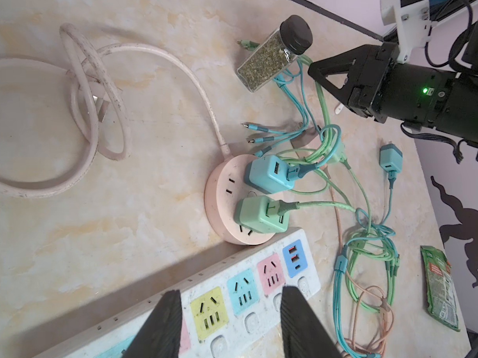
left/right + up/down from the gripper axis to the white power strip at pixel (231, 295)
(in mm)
Right: 4 mm / down: 152 mm

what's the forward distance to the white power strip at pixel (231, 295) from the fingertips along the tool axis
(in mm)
117 mm

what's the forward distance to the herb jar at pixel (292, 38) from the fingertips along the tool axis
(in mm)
268 mm

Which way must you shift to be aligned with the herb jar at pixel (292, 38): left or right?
Right

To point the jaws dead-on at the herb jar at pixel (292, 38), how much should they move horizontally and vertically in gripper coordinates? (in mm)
Right: 77 mm / up: 64 mm

